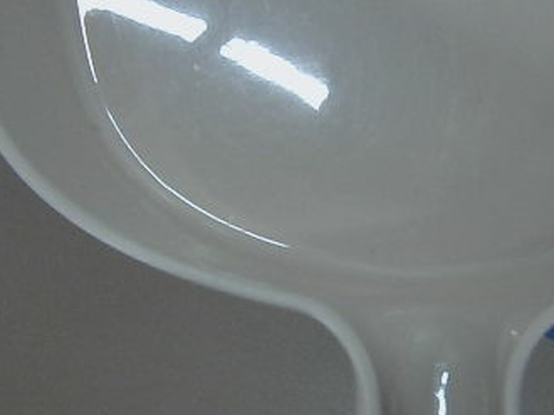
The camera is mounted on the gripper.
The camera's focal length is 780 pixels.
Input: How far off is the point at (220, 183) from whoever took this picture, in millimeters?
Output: Roughly 208 mm from the viewpoint.
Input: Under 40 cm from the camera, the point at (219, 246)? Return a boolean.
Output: True
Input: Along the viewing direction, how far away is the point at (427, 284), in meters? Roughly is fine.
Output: The point at (427, 284) sits about 0.19 m away.
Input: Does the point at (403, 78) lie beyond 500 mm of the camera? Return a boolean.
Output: False
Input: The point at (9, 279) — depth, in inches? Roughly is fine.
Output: Roughly 18 in.
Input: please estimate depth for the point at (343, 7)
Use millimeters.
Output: Looks like 214 mm.
